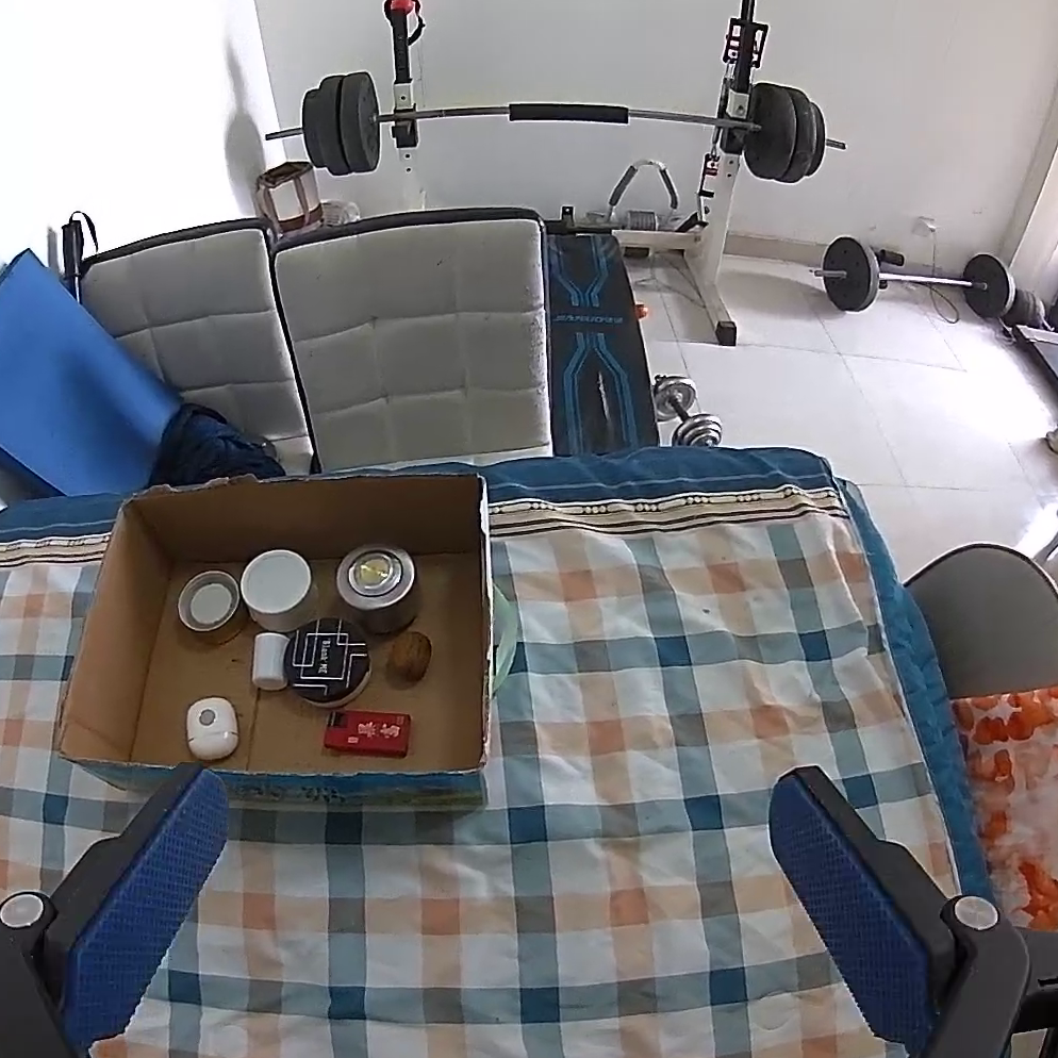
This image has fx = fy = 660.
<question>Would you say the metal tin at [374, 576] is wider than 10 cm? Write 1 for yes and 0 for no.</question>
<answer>0</answer>
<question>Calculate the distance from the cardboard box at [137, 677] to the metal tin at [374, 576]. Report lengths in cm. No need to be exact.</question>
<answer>24 cm</answer>
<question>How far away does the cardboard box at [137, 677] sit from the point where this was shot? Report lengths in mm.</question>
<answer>522 mm</answer>
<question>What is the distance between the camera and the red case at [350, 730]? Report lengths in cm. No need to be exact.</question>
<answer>50 cm</answer>
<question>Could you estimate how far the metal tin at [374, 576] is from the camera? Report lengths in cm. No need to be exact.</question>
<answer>53 cm</answer>
